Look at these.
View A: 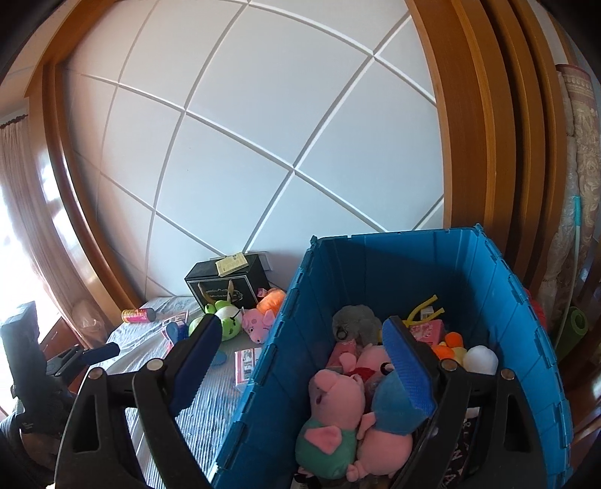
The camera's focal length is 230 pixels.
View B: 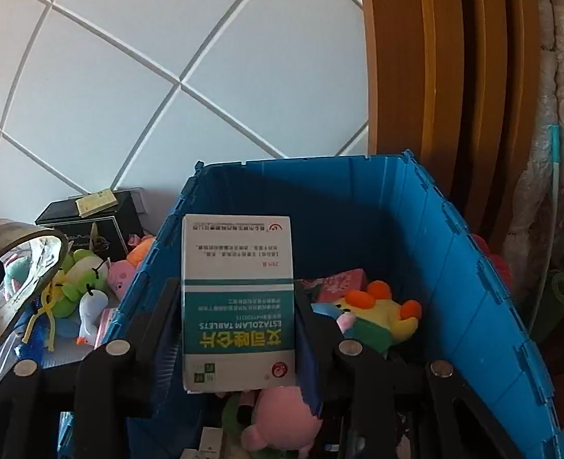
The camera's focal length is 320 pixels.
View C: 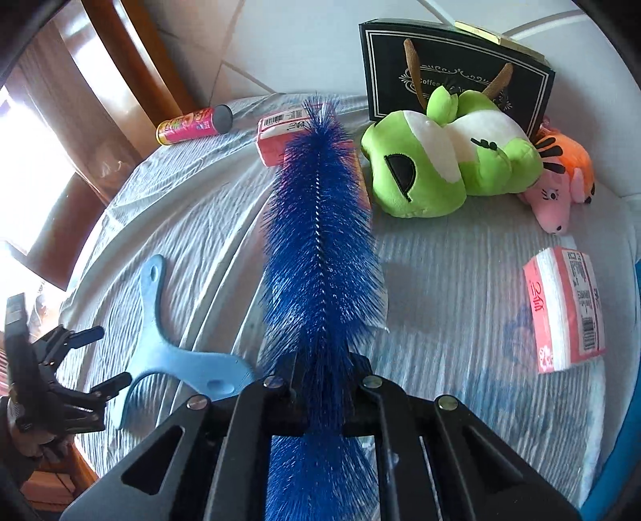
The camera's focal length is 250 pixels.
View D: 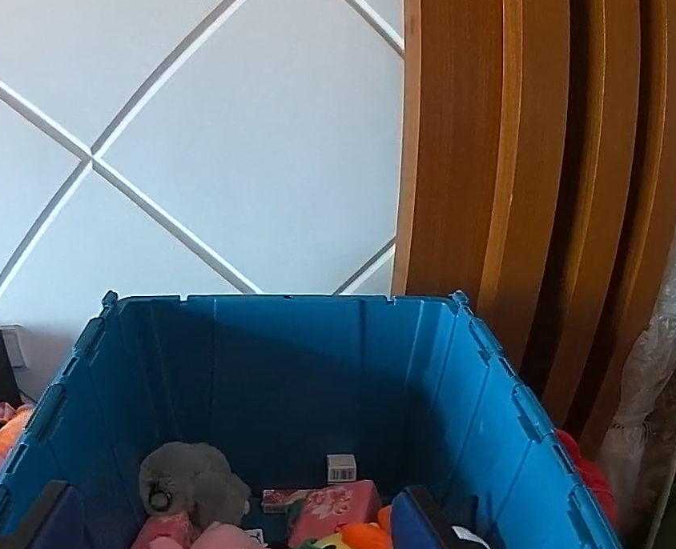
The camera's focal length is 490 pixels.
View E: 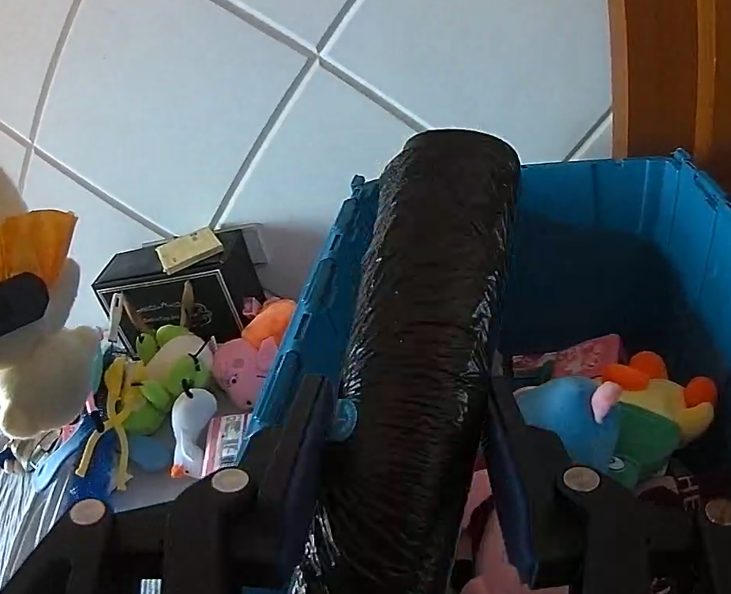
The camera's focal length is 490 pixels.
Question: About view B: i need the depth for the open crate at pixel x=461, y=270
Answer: 341 millimetres

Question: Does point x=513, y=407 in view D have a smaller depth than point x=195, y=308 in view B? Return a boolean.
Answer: False

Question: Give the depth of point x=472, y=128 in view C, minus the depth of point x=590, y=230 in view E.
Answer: -362 millimetres

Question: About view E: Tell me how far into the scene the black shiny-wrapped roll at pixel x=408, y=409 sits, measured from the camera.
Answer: 105 millimetres

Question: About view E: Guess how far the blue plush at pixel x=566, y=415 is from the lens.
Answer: 305 millimetres

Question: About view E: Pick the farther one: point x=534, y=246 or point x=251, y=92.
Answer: Point x=251, y=92

